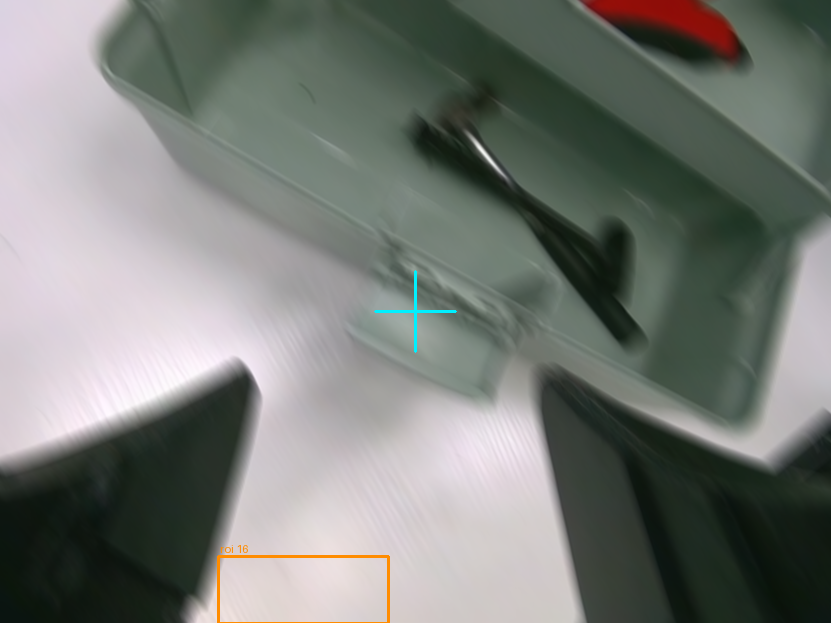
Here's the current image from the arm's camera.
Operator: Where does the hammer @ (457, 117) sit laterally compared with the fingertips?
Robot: right: 4 cm
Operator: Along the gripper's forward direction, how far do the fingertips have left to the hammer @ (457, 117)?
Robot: 29 cm
